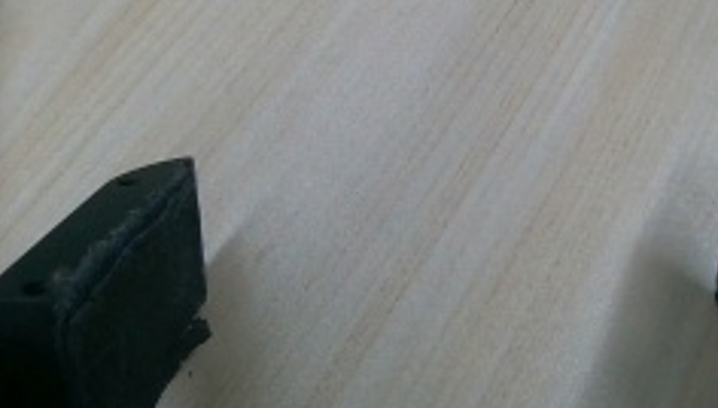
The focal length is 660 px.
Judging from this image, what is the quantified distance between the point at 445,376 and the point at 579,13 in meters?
0.075

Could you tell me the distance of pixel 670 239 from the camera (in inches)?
4.19

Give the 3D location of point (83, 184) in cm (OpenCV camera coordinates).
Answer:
(-4.7, -0.4, 11.5)

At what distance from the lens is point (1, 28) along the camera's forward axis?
0.130m

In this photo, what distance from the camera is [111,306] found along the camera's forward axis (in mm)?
68

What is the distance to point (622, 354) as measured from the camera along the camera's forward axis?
0.100m

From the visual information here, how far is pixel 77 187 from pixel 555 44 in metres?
0.090

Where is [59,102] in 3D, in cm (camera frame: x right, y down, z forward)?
(-5.4, -1.9, 12.2)

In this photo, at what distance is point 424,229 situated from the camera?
0.109 m

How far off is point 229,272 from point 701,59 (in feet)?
0.311

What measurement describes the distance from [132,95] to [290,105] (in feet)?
0.096

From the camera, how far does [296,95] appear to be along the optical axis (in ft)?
0.396

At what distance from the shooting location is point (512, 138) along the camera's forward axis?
115mm

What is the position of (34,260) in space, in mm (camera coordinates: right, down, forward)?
(-31, 5, 65)

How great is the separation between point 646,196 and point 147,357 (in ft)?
0.268

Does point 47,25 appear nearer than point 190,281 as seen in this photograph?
No

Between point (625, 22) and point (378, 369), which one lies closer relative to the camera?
point (378, 369)

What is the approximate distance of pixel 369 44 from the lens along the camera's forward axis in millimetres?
125

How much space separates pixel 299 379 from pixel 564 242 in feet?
0.155

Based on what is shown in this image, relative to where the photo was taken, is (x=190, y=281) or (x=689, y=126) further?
(x=689, y=126)

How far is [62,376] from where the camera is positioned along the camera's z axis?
63 millimetres

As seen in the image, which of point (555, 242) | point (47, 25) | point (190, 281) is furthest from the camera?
point (47, 25)

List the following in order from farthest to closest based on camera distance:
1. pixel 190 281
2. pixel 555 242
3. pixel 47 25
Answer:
pixel 47 25 > pixel 555 242 > pixel 190 281
